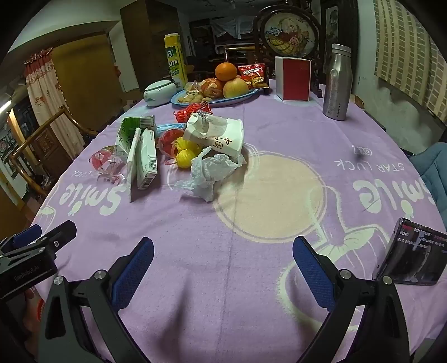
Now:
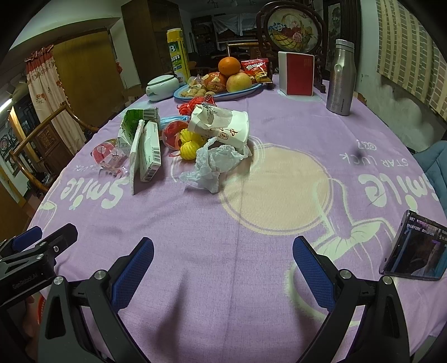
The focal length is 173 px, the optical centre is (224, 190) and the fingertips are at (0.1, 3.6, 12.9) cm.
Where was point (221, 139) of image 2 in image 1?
[216, 148]
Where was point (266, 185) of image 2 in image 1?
[260, 193]
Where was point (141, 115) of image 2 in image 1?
[138, 123]
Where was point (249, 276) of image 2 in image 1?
[242, 282]
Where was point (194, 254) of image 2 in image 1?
[188, 261]
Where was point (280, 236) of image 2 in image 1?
[273, 244]
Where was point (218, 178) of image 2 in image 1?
[213, 186]
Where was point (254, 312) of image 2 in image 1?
[246, 317]
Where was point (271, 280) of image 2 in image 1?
[264, 287]
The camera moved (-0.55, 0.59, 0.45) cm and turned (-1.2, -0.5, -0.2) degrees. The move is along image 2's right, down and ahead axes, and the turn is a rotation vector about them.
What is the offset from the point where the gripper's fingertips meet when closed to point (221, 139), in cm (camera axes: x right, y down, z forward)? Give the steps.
In image 1: (216, 148)
Lens distortion: small
Corrected for the turn = (216, 148) rotated by (1.2, 0.5, 0.2) degrees = (218, 144)
Disparity in y = 144 - 139 = 5 px, too small to triangulate
Depth by eye ≈ 22.9 cm
Right of the camera ≈ -0.4 cm
Down from the camera ≈ -7.0 cm
From the fingertips = (right, down, depth) - fingertips = (-0.4, -7.0, 22.9) - (0.1, 3.6, 12.9) = (-0.5, -10.6, 10.0) cm
Would closing now pinch that exact spot? no
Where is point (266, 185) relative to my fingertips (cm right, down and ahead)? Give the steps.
In image 1: (260, 193)
Lens distortion: small
Corrected for the turn = (260, 193) rotated by (1.2, 0.5, 0.2) degrees = (262, 190)
Disparity in y = 190 - 185 = 5 px, too small to triangulate
Depth by eye ≈ 21.5 cm
Right of the camera = (x - centre x) * depth / focal length = (266 - 224) * 21.5 / 173 = 5.2 cm
Down from the camera = (y - centre y) * depth / focal length = (185 - 190) * 21.5 / 173 = -0.6 cm
From the fingertips = (right, down, depth) - fingertips = (5.2, -0.6, 21.5) - (0.1, 3.6, 12.9) = (5.1, -4.2, 8.6) cm
Would closing now pinch that exact spot? no
